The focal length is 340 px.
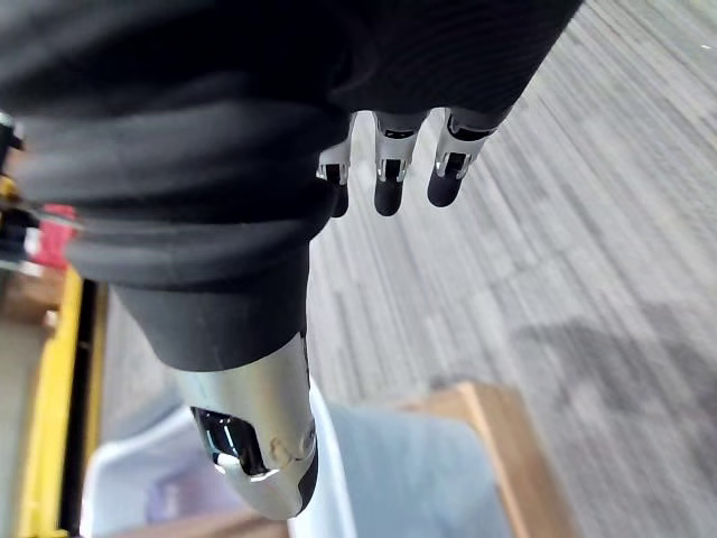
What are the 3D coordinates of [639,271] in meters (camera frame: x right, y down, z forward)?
(0.425, -0.014, 0.501)

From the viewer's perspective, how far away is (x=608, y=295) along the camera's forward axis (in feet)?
1.70

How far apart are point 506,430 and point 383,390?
0.33 m

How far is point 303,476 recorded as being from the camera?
95 millimetres

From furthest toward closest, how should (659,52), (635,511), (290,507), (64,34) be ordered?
1. (659,52)
2. (635,511)
3. (290,507)
4. (64,34)

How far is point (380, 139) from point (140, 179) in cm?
12.0

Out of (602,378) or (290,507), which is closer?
(290,507)

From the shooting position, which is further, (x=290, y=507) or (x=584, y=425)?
(x=584, y=425)

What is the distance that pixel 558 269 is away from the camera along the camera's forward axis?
573 millimetres

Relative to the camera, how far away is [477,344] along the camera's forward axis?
2.084 ft

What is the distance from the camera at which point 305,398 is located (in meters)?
0.09

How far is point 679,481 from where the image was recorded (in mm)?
424

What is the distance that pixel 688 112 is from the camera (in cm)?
50.0

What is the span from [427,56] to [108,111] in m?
0.05

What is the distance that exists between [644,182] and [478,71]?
63.0 centimetres

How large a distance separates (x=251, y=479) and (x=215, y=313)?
4.9 centimetres

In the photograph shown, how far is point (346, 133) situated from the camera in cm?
6.5

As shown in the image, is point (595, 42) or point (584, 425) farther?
point (595, 42)

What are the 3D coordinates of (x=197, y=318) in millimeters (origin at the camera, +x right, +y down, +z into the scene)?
(-28, 7, 62)

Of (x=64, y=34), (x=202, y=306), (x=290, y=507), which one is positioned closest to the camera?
(x=64, y=34)

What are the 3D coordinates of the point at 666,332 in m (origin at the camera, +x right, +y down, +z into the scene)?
(0.434, 0.070, 0.467)

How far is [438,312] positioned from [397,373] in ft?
0.53

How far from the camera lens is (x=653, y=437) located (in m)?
0.45
